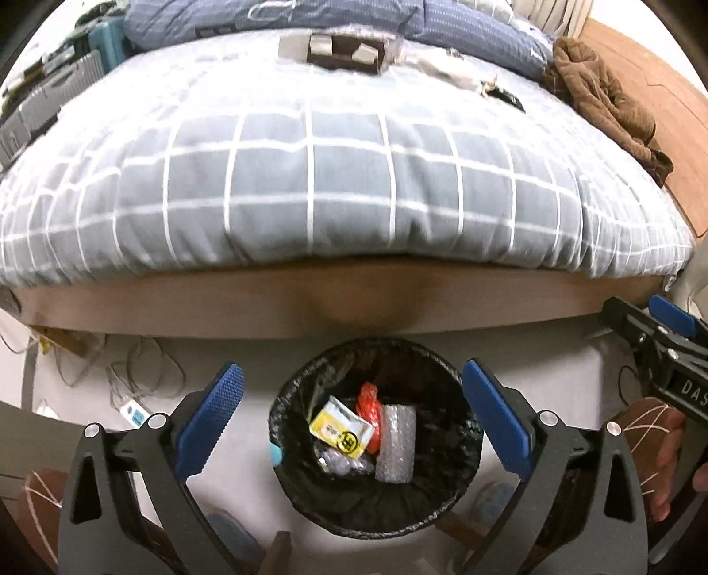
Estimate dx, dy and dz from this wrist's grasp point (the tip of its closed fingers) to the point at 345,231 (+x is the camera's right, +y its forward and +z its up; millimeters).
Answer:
(-3, 23, 69)

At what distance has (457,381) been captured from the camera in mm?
338

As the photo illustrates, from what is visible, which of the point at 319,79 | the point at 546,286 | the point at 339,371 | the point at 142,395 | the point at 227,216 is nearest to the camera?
the point at 227,216

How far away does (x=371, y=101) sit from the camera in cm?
16.6

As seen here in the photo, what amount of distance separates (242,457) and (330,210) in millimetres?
556

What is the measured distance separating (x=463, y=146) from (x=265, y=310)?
23.3 centimetres

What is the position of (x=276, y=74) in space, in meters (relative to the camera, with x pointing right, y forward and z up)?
(-0.074, 0.199, 0.214)

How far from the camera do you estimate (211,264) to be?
0.163 meters

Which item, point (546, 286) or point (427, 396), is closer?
point (546, 286)

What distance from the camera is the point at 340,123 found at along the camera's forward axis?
0.150 meters

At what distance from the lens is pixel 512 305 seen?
319mm

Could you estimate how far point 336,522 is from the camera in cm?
24.0

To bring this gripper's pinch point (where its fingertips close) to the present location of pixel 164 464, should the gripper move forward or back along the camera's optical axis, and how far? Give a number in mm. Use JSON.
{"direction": "back", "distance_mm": 85}

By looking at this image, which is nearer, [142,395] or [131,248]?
[131,248]

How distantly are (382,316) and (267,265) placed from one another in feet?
0.482

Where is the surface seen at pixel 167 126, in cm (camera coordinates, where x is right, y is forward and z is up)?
(-13.3, 13.6, 11.8)

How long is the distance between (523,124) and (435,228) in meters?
0.190

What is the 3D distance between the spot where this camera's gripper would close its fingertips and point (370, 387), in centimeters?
35.0

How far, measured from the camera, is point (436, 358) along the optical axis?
35.3 centimetres

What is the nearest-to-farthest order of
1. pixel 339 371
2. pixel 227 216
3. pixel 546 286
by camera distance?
1. pixel 227 216
2. pixel 546 286
3. pixel 339 371

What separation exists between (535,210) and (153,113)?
1.079 feet

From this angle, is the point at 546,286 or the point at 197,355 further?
the point at 197,355

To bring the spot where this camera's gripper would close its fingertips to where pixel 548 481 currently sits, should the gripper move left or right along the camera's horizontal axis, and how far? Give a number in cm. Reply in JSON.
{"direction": "right", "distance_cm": 4.5}

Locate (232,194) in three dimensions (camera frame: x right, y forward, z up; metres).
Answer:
(-0.068, 0.138, 0.055)

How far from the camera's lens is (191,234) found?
0.145 meters

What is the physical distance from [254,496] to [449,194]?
625 millimetres

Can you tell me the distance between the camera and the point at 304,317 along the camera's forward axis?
29.3cm
